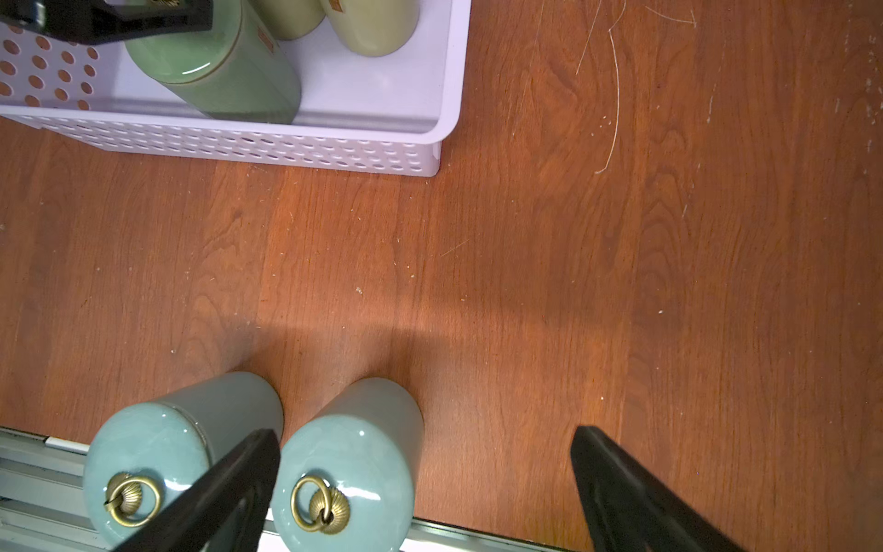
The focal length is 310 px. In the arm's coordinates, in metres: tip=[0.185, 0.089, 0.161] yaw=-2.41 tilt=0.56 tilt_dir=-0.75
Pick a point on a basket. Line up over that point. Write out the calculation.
Basket: pixel (378, 113)
Spot straight below the gripper: (440, 359)
Gap right in the image: about -0.054 m
Gap up in the image: about 0.190 m
Image right, in the arm's axes = (cos(yaw), sin(yaw)) = (cos(-2.41), sin(-2.41)) = (-0.744, -0.668)
Image up, in the arm's axes = (-sin(yaw), cos(yaw)) = (0.668, -0.744)
Move = gap right * image right + gap up * image up = -0.054 * (-0.744, -0.668) + 0.190 * (0.668, -0.744) = (0.167, -0.105) m
Goal = tip + move = (0.185, 0.089) + (0.167, -0.105) = (0.352, -0.016) m
Length of the move = sqrt(0.167^2 + (-0.105)^2) = 0.197 m
Lined up to begin with (within 0.02 m)? 0.197 >= 0.02, so no
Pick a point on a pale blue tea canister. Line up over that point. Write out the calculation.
Pale blue tea canister: pixel (163, 439)
Spot straight below the gripper: (440, 359)
Gap right in the image: about -0.147 m
Gap up in the image: about -0.029 m
Image right, in the arm's axes = (cos(yaw), sin(yaw)) = (cos(-2.41), sin(-2.41)) = (-0.744, -0.668)
Image up, in the arm's axes = (-sin(yaw), cos(yaw)) = (0.668, -0.744)
Move = gap right * image right + gap up * image up = -0.147 * (-0.744, -0.668) + (-0.029) * (0.668, -0.744) = (0.090, 0.120) m
Goal = tip + move = (0.185, 0.089) + (0.090, 0.120) = (0.275, 0.209) m
Length of the move = sqrt(0.090^2 + 0.120^2) = 0.150 m
Lined up to begin with (within 0.02 m)? 0.150 >= 0.02, so no
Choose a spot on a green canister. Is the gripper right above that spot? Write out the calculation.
Green canister: pixel (225, 67)
Spot straight below the gripper: (440, 359)
Gap right in the image: about -0.135 m
Gap up in the image: about 0.176 m
Image right, in the arm's axes = (cos(yaw), sin(yaw)) = (cos(-2.41), sin(-2.41)) = (-0.744, -0.668)
Image up, in the arm's axes = (-sin(yaw), cos(yaw)) = (0.668, -0.744)
Move = gap right * image right + gap up * image up = -0.135 * (-0.744, -0.668) + 0.176 * (0.668, -0.744) = (0.218, -0.041) m
Goal = tip + move = (0.185, 0.089) + (0.218, -0.041) = (0.403, 0.048) m
Length of the move = sqrt(0.218^2 + (-0.041)^2) = 0.222 m
Lined up (within 0.02 m)? 0.222 >= 0.02, so no
